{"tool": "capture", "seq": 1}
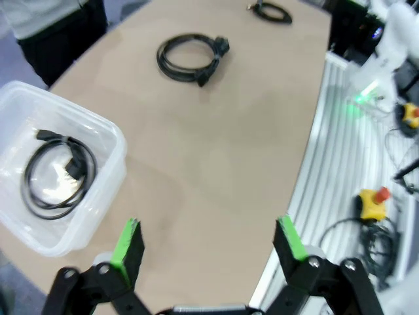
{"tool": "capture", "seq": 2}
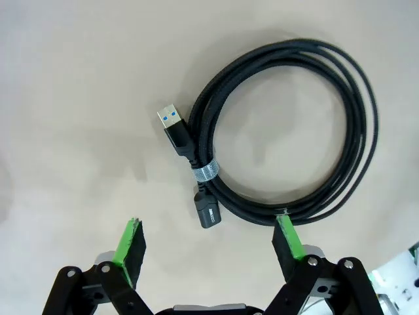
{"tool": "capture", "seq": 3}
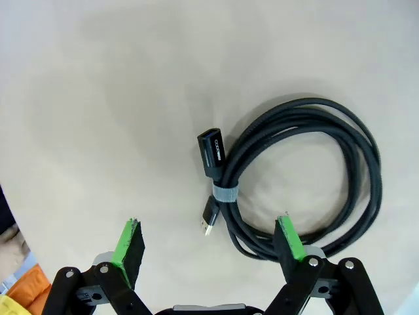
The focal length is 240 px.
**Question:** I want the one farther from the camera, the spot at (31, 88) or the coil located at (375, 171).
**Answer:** spot at (31, 88)

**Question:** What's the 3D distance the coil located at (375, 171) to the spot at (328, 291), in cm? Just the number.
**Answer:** 10.4

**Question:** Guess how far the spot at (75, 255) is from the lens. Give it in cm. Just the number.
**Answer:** 25.6

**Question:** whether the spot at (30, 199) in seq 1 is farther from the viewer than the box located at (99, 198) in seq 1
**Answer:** yes

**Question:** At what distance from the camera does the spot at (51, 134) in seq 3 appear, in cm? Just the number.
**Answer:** 19.0

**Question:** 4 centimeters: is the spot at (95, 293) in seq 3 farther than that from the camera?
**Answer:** yes

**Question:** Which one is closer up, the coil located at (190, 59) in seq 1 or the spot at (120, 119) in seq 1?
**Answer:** spot at (120, 119) in seq 1

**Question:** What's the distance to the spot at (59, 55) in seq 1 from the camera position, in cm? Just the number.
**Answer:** 69.4

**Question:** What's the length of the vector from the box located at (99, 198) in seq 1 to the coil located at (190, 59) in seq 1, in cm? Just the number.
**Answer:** 40.0

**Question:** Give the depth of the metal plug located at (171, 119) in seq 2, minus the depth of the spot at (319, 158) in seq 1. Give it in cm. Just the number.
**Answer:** -48.1

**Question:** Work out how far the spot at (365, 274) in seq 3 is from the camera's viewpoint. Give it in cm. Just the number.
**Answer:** 7.9

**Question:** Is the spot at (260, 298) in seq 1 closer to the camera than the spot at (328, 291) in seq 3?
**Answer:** no

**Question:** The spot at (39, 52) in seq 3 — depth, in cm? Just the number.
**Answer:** 15.9

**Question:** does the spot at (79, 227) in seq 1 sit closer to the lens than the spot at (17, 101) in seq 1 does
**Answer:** yes

